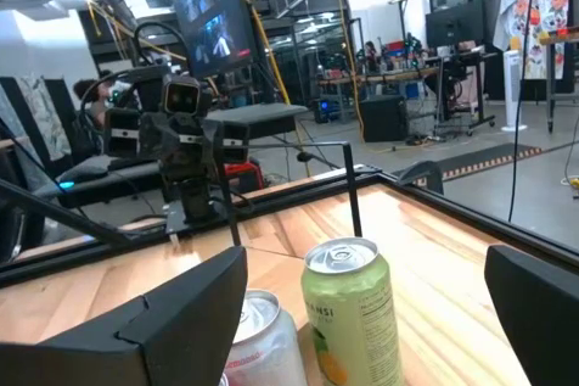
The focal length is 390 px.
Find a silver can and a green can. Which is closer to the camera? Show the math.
Silver can: at (265, 368), depth ≈ 21.7 cm
Green can: at (346, 277), depth ≈ 26.2 cm
Depths: 21.7 < 26.2
Closer: silver can
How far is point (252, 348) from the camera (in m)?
0.212
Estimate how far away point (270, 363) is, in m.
0.218
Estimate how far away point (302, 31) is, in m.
4.955
